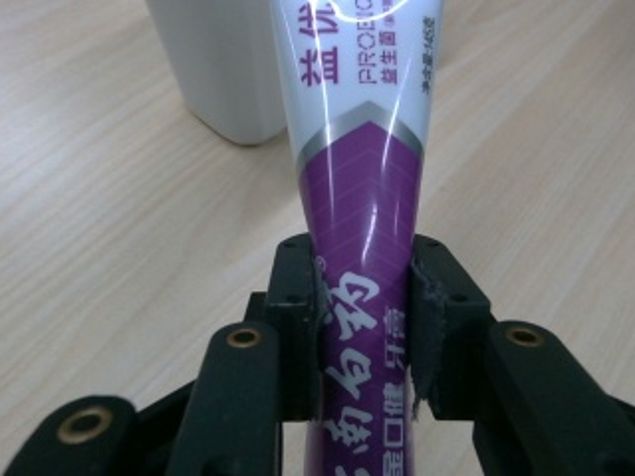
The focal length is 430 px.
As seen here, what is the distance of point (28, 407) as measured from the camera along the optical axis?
17.8cm

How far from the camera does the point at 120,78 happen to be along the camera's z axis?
27.2cm

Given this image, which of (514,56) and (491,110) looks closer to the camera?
(491,110)

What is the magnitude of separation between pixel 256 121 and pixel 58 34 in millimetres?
175

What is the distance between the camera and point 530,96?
0.269 meters

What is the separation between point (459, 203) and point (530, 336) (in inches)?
6.67

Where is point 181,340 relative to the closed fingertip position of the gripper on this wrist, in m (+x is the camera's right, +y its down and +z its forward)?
(-0.072, 0.038, 0.079)

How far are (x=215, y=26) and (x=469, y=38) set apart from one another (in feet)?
0.636

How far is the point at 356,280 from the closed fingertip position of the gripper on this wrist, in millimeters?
29

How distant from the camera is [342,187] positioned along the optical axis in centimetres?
8.6

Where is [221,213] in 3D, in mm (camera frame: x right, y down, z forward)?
(-50, -13, 224)

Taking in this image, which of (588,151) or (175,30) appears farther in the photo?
(588,151)

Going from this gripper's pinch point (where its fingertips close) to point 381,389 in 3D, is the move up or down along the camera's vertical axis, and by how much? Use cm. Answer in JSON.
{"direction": "down", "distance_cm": 2.1}

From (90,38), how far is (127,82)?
0.054 metres

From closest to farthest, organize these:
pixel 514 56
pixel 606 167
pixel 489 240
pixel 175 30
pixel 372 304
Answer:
1. pixel 372 304
2. pixel 175 30
3. pixel 489 240
4. pixel 606 167
5. pixel 514 56

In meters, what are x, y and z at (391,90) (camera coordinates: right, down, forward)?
(0.015, -0.029, 0.086)

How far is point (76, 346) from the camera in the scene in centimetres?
19.0

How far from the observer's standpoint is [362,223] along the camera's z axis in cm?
8.5

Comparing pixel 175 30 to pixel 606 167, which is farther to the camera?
pixel 606 167

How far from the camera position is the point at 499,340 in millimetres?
67

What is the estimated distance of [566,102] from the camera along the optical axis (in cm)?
26.7

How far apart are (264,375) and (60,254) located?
0.632ft

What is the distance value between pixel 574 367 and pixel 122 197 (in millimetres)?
223

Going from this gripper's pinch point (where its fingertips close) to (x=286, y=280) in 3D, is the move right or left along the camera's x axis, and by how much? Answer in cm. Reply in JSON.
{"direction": "left", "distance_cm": 1.7}

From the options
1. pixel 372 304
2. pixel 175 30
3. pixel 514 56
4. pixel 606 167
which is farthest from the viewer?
pixel 514 56

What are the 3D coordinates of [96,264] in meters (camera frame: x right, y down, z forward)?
(-0.107, 0.013, 0.209)

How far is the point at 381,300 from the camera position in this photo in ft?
0.275
